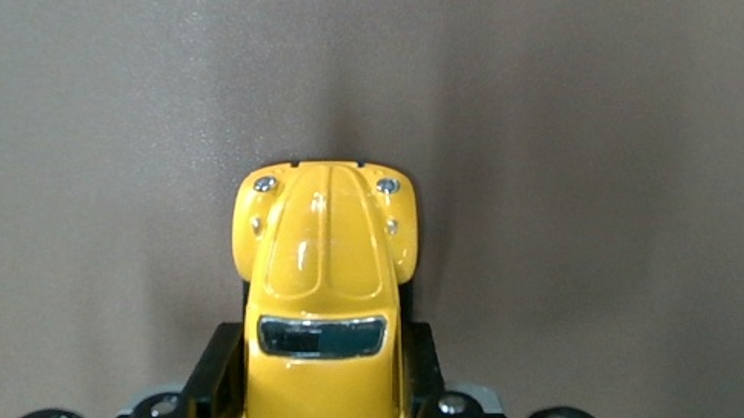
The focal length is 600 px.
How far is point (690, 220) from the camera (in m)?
0.169
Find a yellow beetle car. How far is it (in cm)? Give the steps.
Location: (322, 229)
Opposite edges: (245, 326), (400, 326)
Span in pixels = 400 − 245 = 155 px
True span ≈ 3.6 cm
Distance = focal length × true span / span in pixels = 600 × 3.6 / 155 = 13.9 cm
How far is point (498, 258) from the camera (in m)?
0.169
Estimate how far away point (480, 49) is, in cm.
16.6
